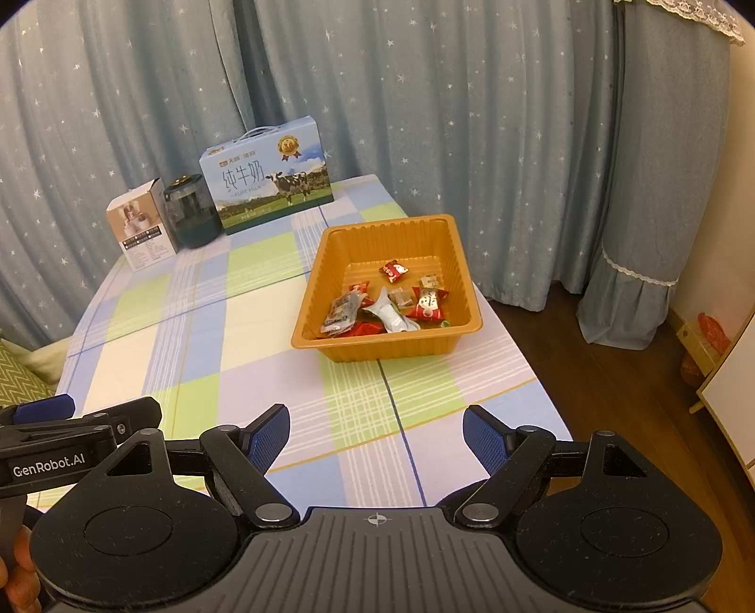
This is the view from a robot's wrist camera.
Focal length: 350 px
Q1. Is the width of the orange tray at (x=330, y=254) over 100 mm? Yes or no?
A1. Yes.

Q2. Imagine sliding the orange tray at (x=330, y=254) to where the snacks at (x=387, y=306) is: how far left/right, up/down and forward/back does it go, by the camera's axes? I need it in mm.
A2. 87 mm to the right, 86 mm down and 78 mm back.

